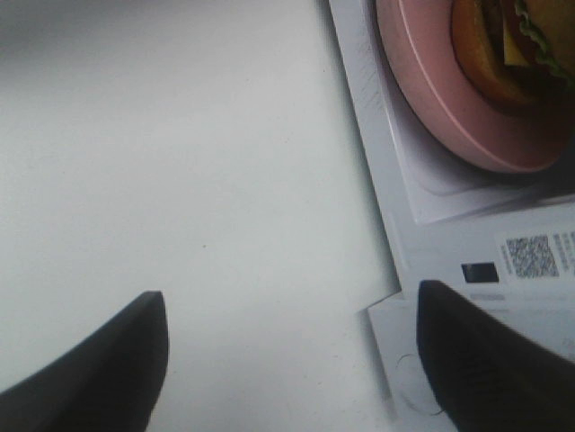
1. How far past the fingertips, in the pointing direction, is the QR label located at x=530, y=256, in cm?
Roughly 9.0 centimeters ahead of the tips.
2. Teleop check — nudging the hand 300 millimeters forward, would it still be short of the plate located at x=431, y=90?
no
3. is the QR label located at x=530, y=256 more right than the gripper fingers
yes
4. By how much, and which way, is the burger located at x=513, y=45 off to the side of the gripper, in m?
0.149 meters to the right.
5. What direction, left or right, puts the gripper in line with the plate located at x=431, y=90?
Right for the plate located at x=431, y=90.
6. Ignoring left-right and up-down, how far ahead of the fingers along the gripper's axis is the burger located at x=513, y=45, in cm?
22.0 centimeters forward.
